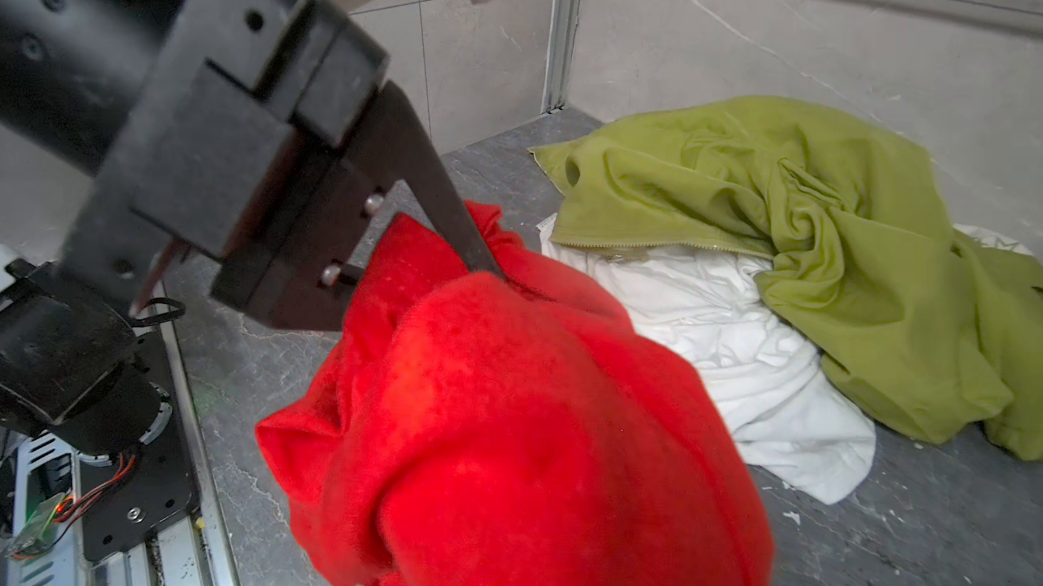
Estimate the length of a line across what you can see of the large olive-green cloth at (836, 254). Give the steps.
Physical size: about 19.6 cm
Edge pixels: (796, 327), (901, 137)
Size in pixels = sqrt((901 - 796)^2 + (327 - 137)^2) = 217 px
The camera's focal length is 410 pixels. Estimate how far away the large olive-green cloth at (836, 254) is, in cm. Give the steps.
Distance = focal length * physical size / size in pixels = 410 * 19.6 / 217 = 37.0 cm
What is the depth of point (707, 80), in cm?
59.4
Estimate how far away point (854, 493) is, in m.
0.315
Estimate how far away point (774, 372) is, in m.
0.330
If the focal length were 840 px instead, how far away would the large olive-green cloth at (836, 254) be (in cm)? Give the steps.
Distance = focal length * physical size / size in pixels = 840 * 19.6 / 217 = 75.9 cm
